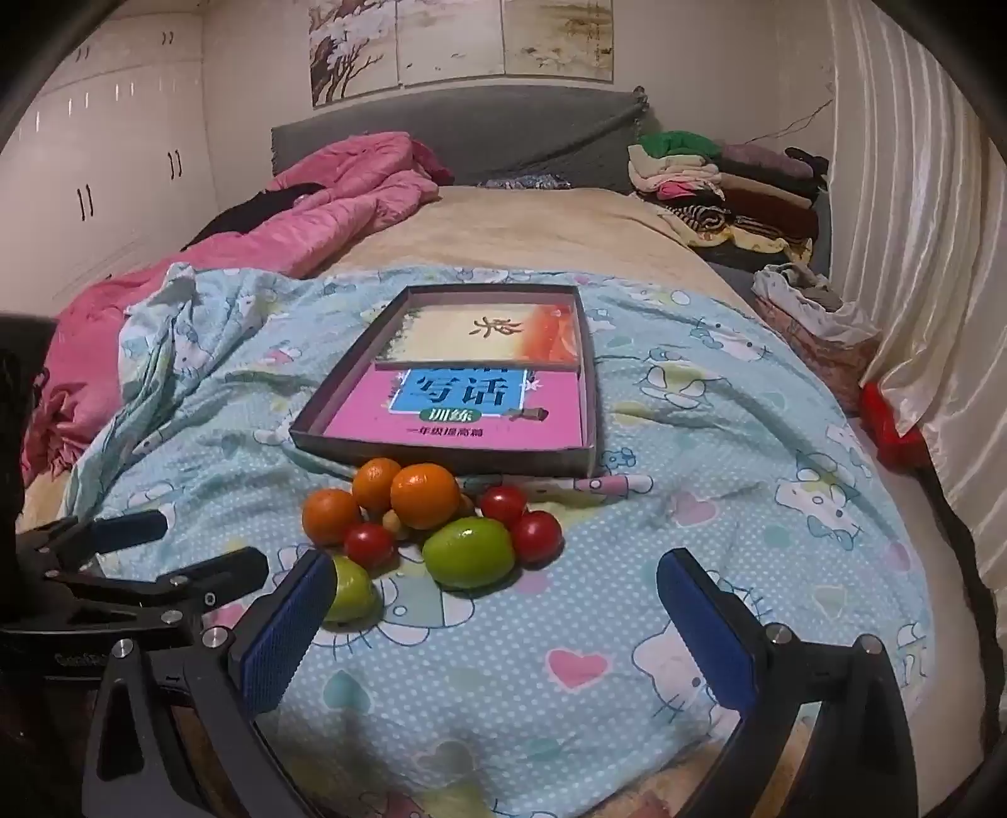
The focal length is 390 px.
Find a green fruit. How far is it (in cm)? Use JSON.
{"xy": [470, 552], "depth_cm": 20.8}
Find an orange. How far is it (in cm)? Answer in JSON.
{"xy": [425, 489], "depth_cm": 21.8}
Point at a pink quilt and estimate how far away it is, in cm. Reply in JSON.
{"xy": [379, 177], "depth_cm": 127.1}
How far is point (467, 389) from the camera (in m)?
0.34
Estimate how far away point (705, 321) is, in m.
0.42
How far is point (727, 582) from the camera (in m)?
0.20
